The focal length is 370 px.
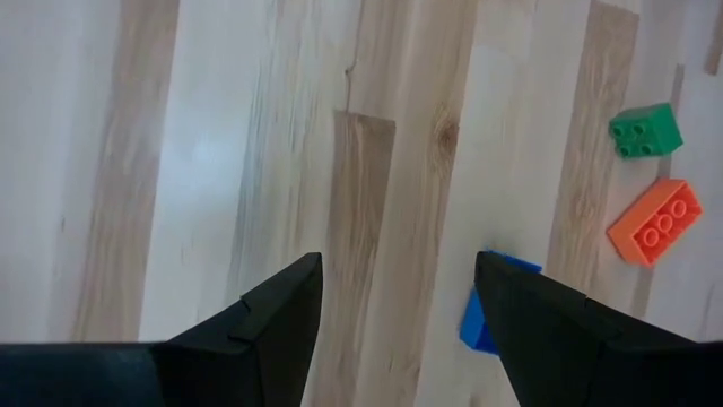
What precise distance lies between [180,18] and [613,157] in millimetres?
306

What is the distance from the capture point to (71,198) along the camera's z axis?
0.189 metres

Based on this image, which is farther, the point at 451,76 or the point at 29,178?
the point at 451,76

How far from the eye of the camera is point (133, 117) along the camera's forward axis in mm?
193

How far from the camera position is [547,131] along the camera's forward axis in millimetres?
258

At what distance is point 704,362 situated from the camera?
1.65 inches

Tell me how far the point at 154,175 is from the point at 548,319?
201 mm

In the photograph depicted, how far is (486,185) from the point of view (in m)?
0.249

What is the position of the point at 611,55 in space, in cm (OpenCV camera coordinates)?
(18.2, -11.1, 26.7)

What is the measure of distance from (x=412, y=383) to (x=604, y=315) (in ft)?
0.684

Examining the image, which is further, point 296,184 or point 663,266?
point 663,266

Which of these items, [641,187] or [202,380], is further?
[641,187]

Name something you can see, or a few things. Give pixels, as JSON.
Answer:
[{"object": "blue block", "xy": [477, 325]}]

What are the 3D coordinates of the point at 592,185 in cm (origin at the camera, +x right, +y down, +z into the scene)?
(17.1, -1.6, 27.2)

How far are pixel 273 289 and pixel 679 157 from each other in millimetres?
351

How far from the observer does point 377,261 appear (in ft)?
0.769

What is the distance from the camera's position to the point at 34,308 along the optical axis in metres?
0.189

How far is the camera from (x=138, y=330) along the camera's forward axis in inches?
7.97
